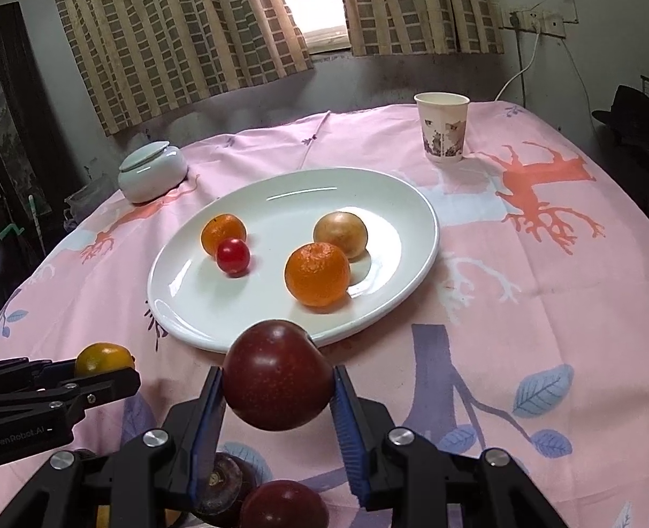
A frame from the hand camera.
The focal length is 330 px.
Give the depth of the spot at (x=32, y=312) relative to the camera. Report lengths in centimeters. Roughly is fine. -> About 33 cm
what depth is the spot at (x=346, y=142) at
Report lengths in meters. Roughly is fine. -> About 0.51 m
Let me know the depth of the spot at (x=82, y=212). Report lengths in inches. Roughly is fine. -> About 38 in
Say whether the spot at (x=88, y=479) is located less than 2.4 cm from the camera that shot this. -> No
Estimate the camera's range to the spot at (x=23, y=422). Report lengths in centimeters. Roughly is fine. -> About 8 cm
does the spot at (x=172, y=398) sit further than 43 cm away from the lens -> No
